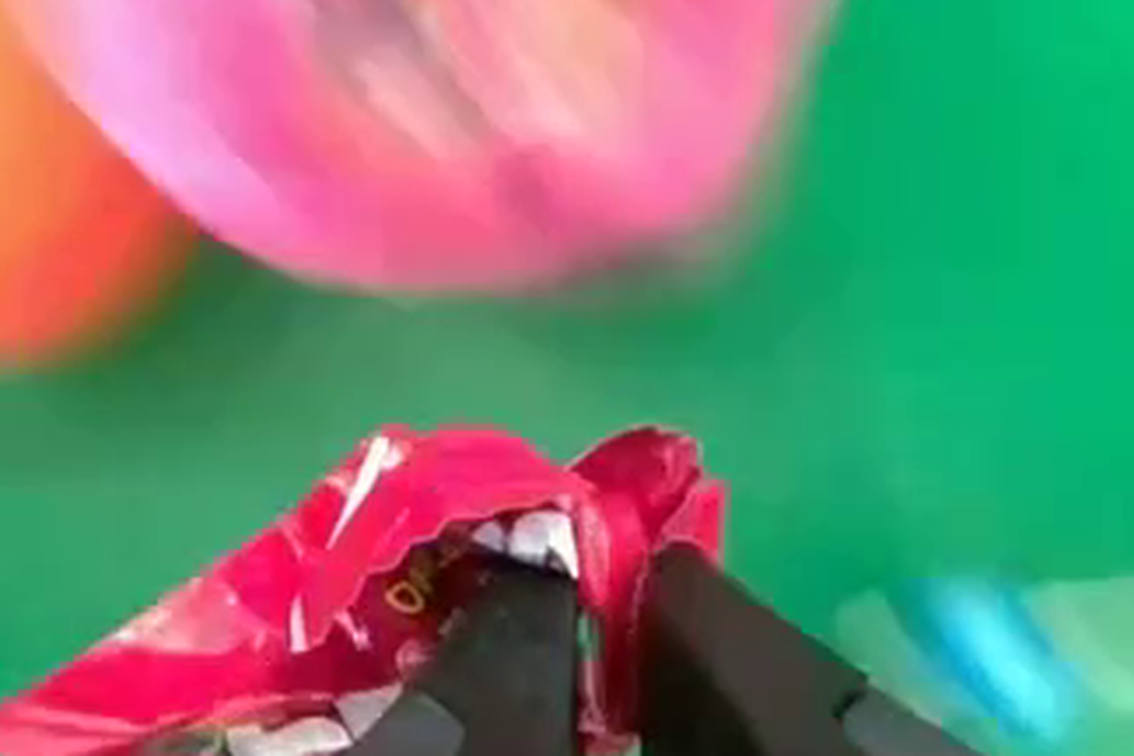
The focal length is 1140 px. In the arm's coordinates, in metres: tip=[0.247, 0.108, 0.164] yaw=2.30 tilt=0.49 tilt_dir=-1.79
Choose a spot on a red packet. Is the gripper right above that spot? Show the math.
Red packet: at (337, 638)
Spot straight below the gripper: (775, 501)
Offset right in the picture ≈ -0.024 m
Offset up in the picture ≈ -0.003 m
Picture right, in the arm's axes = (cos(yaw), sin(yaw)) = (cos(2.30), sin(2.30)) = (-0.666, 0.746)
Picture up, in the arm's axes = (-sin(yaw), cos(yaw)) = (-0.746, -0.666)
Move = offset right · picture right + offset up · picture up = -0.024 · (-0.666, 0.746) + (-0.003) · (-0.746, -0.666) = (0.018, -0.016) m
Target = tip + move = (0.247, 0.108) + (0.018, -0.016) = (0.265, 0.092) m
Distance to move = √(0.018² + (-0.016)²) = 0.024 m
Lined up (within 0.02 m)? 0.024 ≥ 0.02, so no
